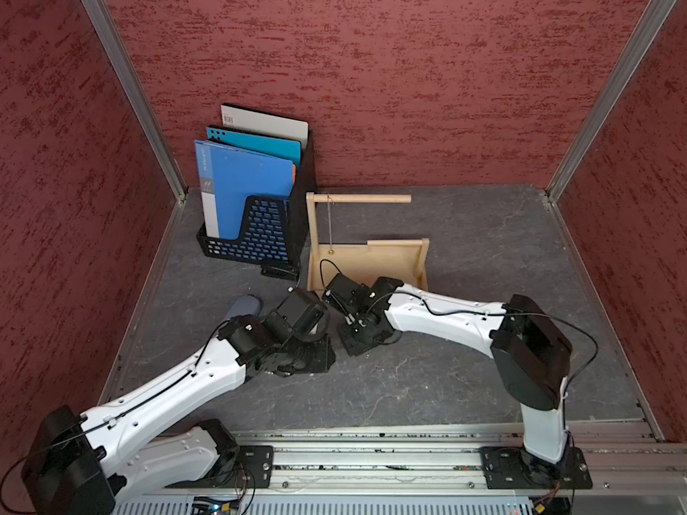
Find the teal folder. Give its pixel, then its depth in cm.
(262, 144), 91.9 cm
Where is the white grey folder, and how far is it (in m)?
(249, 121), 0.998 m
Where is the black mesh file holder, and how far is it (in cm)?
(276, 234), 94.2 cm
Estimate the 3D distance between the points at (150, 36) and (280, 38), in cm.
30.3
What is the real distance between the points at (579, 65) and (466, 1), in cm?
34.3
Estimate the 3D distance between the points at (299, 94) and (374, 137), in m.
0.240
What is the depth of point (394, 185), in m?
1.254
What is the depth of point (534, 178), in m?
1.239
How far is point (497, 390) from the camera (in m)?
0.854
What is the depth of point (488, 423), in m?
0.819
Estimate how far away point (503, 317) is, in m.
0.510
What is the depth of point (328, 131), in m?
1.098
